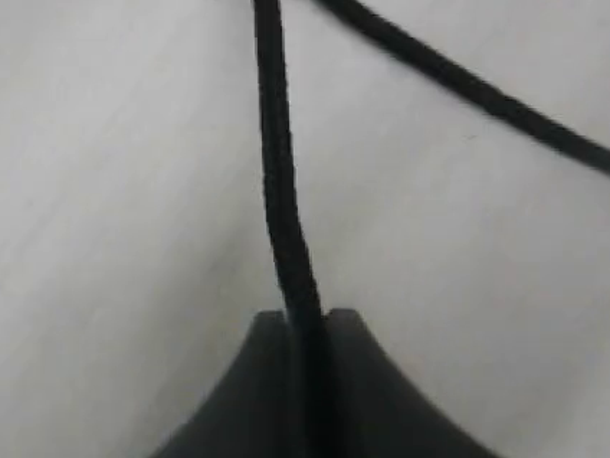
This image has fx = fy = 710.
Seen from the camera, the spot at pixel [587, 29] lies at a depth of 19 cm.
Seen from the camera, the spot at pixel [366, 451] lies at a depth of 8 cm.
Seen from the camera, the spot at pixel [566, 418] lies at a depth of 20 cm.
Seen from the camera, the spot at pixel [236, 225] lies at a depth of 19 cm.
